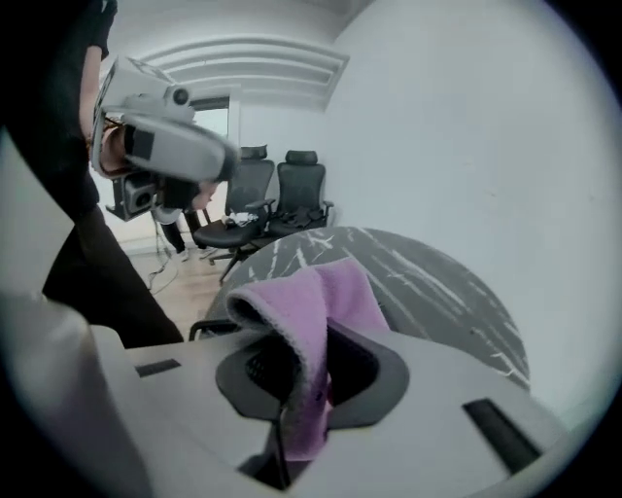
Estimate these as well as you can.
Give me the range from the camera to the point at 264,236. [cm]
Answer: It's roughly 123.2cm from the lens.
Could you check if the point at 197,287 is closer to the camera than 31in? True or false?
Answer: False
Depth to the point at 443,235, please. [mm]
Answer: It's about 506mm away.
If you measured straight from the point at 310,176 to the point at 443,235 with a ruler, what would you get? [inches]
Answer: I get 51.5in.
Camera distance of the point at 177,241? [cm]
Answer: Roughly 128.2cm from the viewpoint.
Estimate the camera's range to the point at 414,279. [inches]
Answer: I'd estimate 13.4in.
